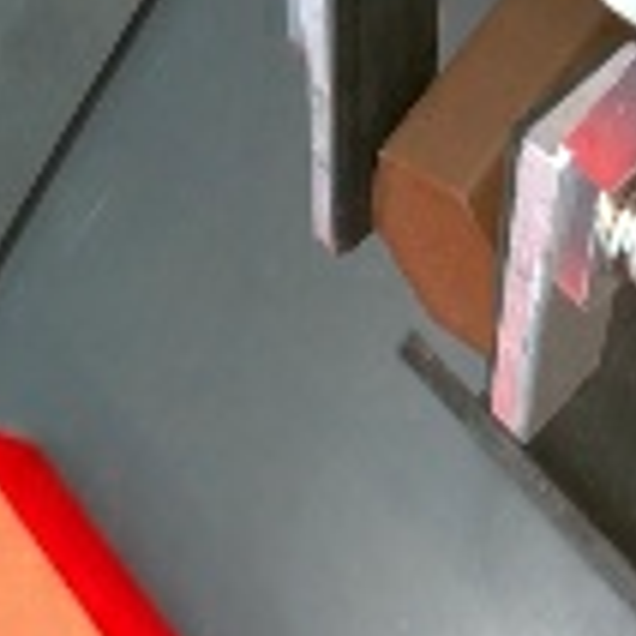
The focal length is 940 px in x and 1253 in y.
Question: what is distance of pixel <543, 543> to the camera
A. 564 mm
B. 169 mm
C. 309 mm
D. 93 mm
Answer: C

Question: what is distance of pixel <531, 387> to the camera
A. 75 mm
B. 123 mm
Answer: B

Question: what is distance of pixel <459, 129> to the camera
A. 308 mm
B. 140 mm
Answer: B

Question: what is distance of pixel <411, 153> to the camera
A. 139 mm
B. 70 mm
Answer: A

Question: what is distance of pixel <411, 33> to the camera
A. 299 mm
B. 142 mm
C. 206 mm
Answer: B

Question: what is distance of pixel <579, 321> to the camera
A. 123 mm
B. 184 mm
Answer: A

